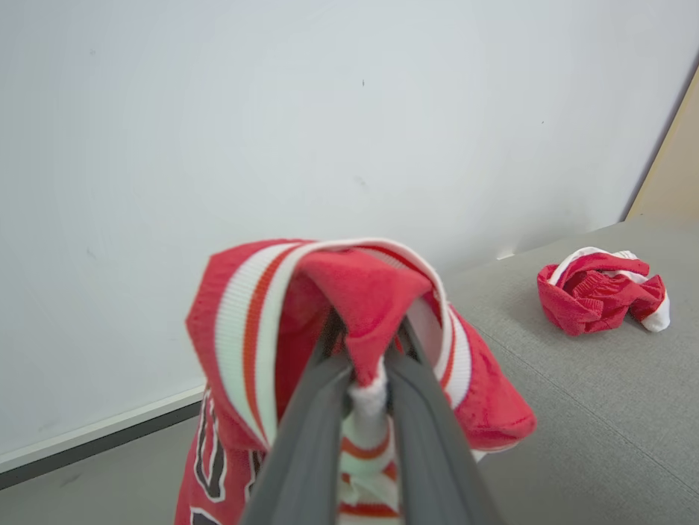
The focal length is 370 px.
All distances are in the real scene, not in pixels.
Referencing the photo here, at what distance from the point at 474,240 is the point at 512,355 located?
55.2cm

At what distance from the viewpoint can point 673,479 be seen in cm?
33.7

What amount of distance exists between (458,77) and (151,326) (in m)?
0.700

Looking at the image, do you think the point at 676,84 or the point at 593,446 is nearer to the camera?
the point at 593,446

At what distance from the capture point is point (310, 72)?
54.0 cm

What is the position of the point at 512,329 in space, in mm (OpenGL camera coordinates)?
(231, -95, -501)

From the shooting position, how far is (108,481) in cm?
57.7

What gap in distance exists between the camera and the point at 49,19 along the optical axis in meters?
0.366

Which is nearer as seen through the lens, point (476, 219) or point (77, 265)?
point (77, 265)

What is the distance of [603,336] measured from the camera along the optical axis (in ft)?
1.547

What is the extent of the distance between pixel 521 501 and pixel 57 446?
70.5 centimetres

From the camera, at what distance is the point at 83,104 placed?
41.3 cm

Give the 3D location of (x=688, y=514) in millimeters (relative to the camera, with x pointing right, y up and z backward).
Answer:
(336, -249, -319)

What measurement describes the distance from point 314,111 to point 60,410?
60.9 cm

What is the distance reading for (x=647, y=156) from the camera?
1.418 m

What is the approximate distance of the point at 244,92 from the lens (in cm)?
50.2

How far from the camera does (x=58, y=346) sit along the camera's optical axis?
509 mm

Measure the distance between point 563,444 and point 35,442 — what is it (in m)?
0.766

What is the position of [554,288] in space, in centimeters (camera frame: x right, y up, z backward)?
(27.1, -3.5, -46.7)

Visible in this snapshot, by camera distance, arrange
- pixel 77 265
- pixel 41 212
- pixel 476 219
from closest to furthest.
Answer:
1. pixel 41 212
2. pixel 77 265
3. pixel 476 219

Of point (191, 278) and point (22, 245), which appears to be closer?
point (22, 245)

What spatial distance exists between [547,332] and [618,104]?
99.5cm

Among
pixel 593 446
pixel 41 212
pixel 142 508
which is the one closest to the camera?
pixel 593 446
